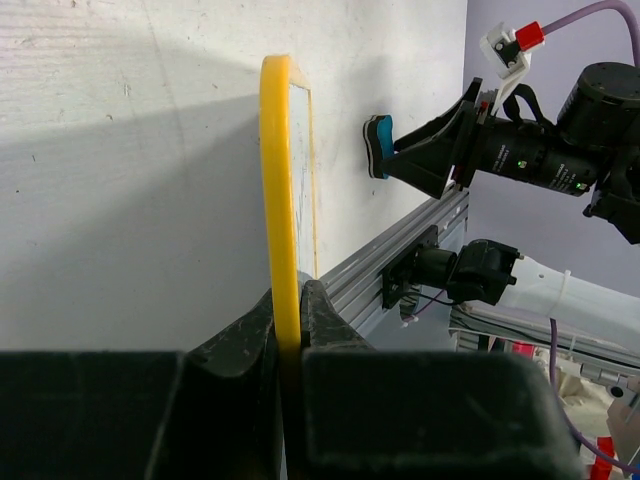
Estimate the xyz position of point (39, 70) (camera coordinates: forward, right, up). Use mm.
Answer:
(190, -134, 85)

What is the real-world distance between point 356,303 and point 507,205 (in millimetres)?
474

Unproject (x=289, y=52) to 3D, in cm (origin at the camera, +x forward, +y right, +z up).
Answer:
(33.1, -1.9, 16.2)

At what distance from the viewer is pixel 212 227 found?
11.64 inches

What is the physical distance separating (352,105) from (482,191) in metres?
0.506

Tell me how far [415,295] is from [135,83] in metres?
0.549

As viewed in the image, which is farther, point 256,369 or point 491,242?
point 491,242

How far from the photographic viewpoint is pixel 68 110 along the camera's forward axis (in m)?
0.203

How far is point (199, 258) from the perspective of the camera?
291mm

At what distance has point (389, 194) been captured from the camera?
1.762 feet

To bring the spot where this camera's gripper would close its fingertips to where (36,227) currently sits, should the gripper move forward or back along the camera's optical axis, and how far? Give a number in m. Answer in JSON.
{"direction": "forward", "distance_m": 0.051}

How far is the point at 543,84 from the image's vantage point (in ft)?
2.230

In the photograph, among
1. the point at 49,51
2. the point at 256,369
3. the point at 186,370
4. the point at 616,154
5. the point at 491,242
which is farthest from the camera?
the point at 491,242

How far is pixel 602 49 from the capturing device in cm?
61.9

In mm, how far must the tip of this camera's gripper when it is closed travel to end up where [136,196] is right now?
147

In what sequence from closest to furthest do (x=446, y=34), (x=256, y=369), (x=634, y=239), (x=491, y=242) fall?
(x=256, y=369)
(x=634, y=239)
(x=491, y=242)
(x=446, y=34)

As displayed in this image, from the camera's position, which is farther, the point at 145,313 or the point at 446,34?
the point at 446,34

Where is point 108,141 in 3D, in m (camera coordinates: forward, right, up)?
(0.222, -0.116, 0.058)

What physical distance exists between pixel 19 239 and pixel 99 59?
104mm

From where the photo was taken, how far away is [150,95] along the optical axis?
238mm

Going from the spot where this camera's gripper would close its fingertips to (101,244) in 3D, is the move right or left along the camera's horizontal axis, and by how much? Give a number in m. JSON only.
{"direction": "left", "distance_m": 0.119}

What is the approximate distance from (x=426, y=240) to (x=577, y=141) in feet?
1.058

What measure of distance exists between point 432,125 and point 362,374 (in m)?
0.474

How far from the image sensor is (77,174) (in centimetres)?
21.2

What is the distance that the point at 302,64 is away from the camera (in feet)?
1.137

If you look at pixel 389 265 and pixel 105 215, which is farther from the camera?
pixel 389 265

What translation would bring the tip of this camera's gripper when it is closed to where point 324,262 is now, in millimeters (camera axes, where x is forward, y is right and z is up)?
(283, 18, -4)
